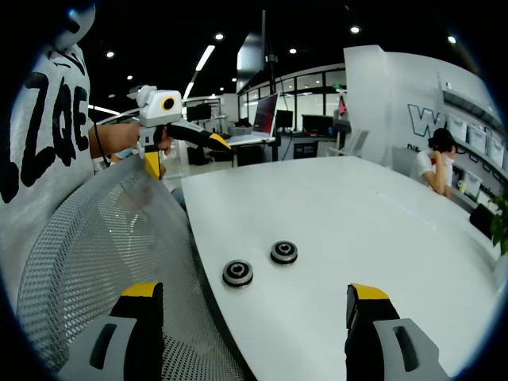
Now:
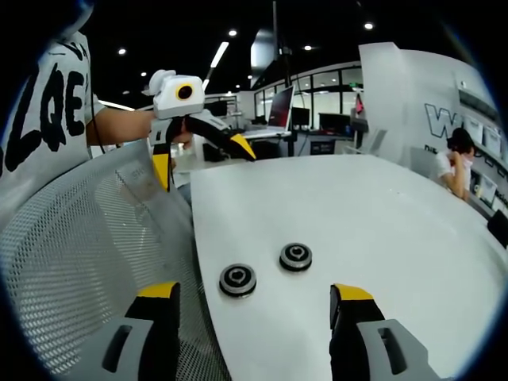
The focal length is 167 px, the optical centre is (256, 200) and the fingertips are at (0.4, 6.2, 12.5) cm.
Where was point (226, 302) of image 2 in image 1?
[229, 291]
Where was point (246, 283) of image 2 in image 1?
[245, 275]
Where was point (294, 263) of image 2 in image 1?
[283, 257]
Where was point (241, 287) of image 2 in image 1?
[241, 279]
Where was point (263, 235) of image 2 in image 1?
[254, 234]
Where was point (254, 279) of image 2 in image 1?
[251, 272]
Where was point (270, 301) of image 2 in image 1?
[265, 290]
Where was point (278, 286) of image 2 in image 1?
[270, 277]
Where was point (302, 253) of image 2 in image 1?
[288, 249]
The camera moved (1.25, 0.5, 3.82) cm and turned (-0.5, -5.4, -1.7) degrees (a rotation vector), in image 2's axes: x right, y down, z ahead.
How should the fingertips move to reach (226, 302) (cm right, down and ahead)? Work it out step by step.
In image 1: (229, 291)
Lens distortion: significant, but it mostly cancels in the depth
Corrected for the turn = (229, 291) rotated by (0.5, 5.4, 1.7) degrees = (242, 288)
Parallax in x = 242 - 226 = 16 px
Pixels from centre = 242 - 256 = -14 px
Depth = (focal length * move right - pixels from centre * move ahead) / parallax = (167 * 1.25 - (-14) * 3.82) / 16 = (208.75 - (-53.48)) / 16 = 262.23 / 16 = 16.4 cm
Right of the camera ~ -3.5 cm
Down from the camera ~ 11.6 cm
Offset = (right, down, depth) - fingertips = (-3.5, 11.6, 16.4) - (0.4, 6.2, 12.5) = (-3.9, 5.4, 3.9) cm
If I closed now, would that point be between the fingertips? no
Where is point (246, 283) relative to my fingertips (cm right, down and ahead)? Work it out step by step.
In image 1: (245, 275)
Lens distortion: too large to triangulate
Estimated depth ~ 16.9 cm
Right of the camera ~ -1.1 cm
Down from the camera ~ 9.2 cm
Offset = (right, down, depth) - fingertips = (-1.1, 9.2, 16.9) - (0.4, 6.2, 12.5) = (-1.5, 3.0, 4.4) cm
If I closed now, would that point be between the fingertips? no
